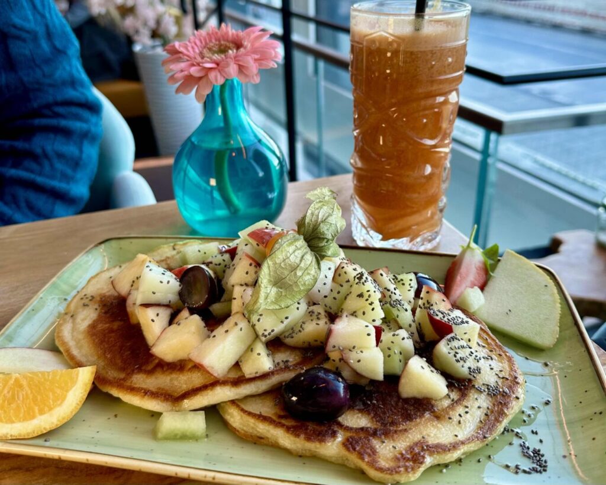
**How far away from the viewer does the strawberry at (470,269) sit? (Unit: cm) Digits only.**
41.0

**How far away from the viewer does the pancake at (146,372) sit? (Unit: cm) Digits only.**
35.2

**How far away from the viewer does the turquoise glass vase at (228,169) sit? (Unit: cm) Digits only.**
45.9

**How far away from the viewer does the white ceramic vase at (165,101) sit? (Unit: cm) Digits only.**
111.5

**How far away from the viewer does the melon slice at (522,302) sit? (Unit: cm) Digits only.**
39.5

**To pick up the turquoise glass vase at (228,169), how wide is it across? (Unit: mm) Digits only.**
68

